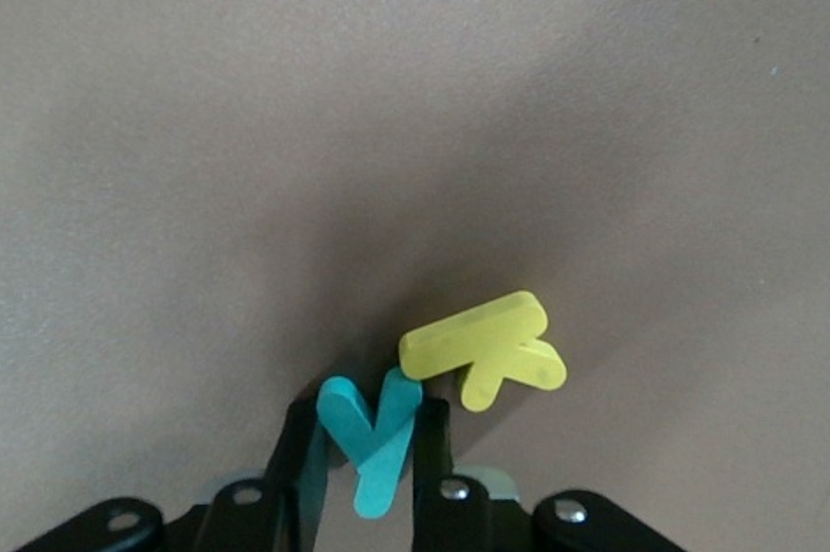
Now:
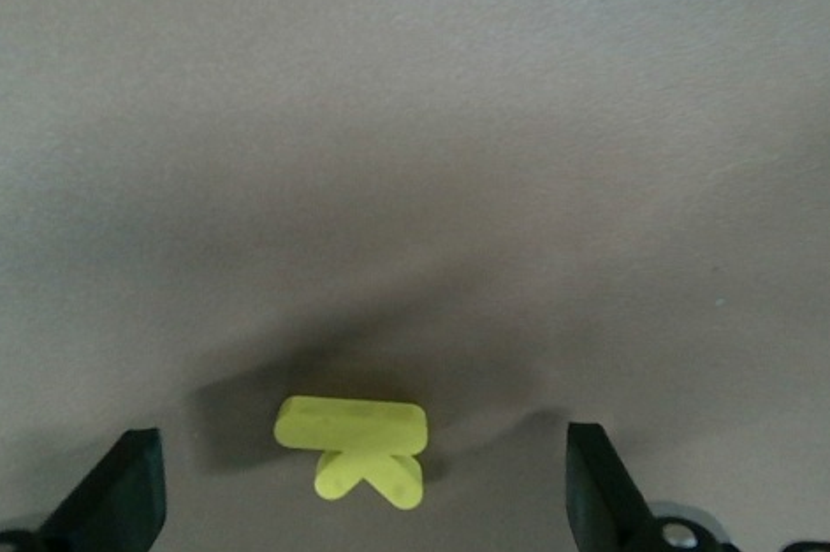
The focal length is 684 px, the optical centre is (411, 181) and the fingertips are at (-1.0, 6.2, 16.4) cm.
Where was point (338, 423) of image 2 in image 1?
[458, 338]
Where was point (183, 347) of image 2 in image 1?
[284, 328]
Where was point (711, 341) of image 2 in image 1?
[781, 113]
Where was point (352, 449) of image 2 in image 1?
[481, 355]
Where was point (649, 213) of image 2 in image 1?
[671, 12]
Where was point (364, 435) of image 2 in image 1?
[486, 337]
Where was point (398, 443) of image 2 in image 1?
[521, 332]
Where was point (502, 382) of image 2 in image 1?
[596, 235]
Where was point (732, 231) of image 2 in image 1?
out of view
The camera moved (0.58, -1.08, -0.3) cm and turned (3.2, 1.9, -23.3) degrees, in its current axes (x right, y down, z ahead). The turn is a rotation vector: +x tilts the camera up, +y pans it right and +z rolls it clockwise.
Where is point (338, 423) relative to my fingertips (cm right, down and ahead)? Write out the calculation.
In image 1: (458, 338)
Lens distortion: small
With the camera's turn undone = (458, 338) rotated by (-3.2, -1.9, 23.3) degrees = (362, 379)
Parallax in y = 379 - 423 = -44 px
Pixels from centre = 379 - 181 = 198 px
Depth = (focal length * move down - pixels from centre * move ahead) / parallax = (684 * (-1.08) - 198 * (-0.3)) / (-44) = (-738.72 - (-59.4)) / (-44) = -679.32 / (-44) = 15.4 cm
Right of the camera = (x - centre x) * depth / focal length = (338 - 411) * 15.4 / 684 = -1.6 cm
Down from the camera = (y - centre y) * depth / focal length = (423 - 181) * 15.4 / 684 = 5.4 cm
Offset = (right, down, depth) - fingertips = (-1.6, 5.4, 15.4) - (-1.0, 6.2, 16.4) = (-0.6, -0.8, -1.0) cm
Between the fingers? yes
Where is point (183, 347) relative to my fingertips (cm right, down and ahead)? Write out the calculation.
In image 1: (284, 328)
Lens distortion: small
With the camera's turn undone = (284, 328) rotated by (-3.2, -1.9, 23.3) degrees = (203, 300)
Parallax in y = 300 - 347 = -47 px
Pixels from centre = 300 - 181 = 119 px
Depth = (focal length * move down - pixels from centre * move ahead) / parallax = (684 * (-1.08) - 119 * (-0.3)) / (-47) = (-738.72 - (-35.7)) / (-47) = -703.02 / (-47) = 15.0 cm
Right of the camera = (x - centre x) * depth / focal length = (183 - 411) * 15.0 / 684 = -5.0 cm
Down from the camera = (y - centre y) * depth / focal length = (347 - 181) * 15.0 / 684 = 3.6 cm
Offset = (right, down, depth) - fingertips = (-5.0, 3.6, 15.0) - (-1.0, 6.2, 16.4) = (-4.0, -2.6, -1.4) cm
Between the fingers? no
